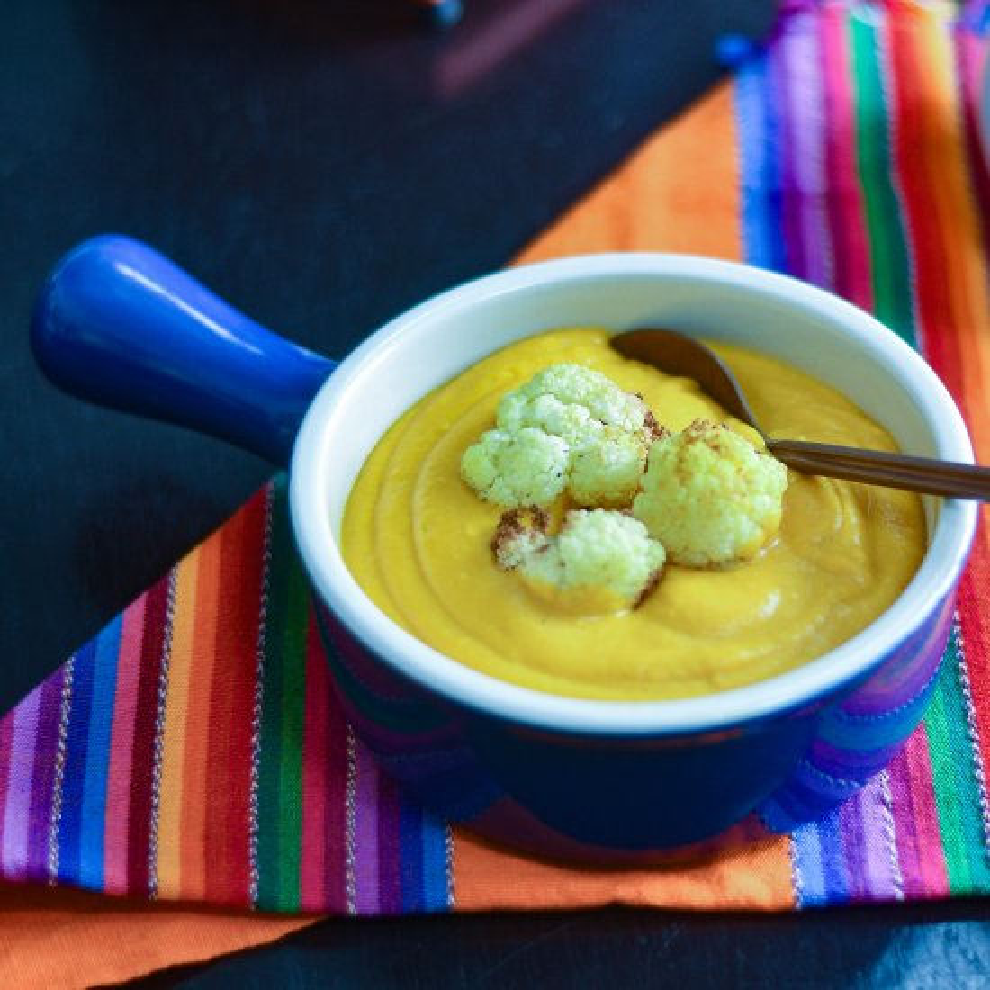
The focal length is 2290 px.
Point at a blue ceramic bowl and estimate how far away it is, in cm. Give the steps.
Location: (458, 704)
Opposite edges: (47, 287), (904, 733)
Size in the image = sqrt((904 - 47)^2 + (733 - 287)^2) = 966 px
True size: about 18.4 cm
Depth = focal length * true size / size in the image = 2290 * 18.4 / 966 = 43.6 cm
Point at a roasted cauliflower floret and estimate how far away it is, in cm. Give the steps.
Location: (571, 447)
Opposite edges: (461, 467), (654, 420)
Size in the image = sqrt((654 - 461)^2 + (467 - 420)^2) = 199 px
True size: about 3.9 cm
Depth = focal length * true size / size in the image = 2290 * 3.9 / 199 = 44.9 cm
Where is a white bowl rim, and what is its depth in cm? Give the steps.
Location: (625, 711)
Opposite edges: (296, 539), (976, 517)
Size in the image = sqrt((976 - 296)^2 + (539 - 517)^2) = 680 px
True size: about 12.2 cm
Depth = focal length * true size / size in the image = 2290 * 12.2 / 680 = 41.1 cm
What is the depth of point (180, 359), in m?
0.48
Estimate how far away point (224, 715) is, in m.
0.47
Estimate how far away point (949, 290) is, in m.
0.56
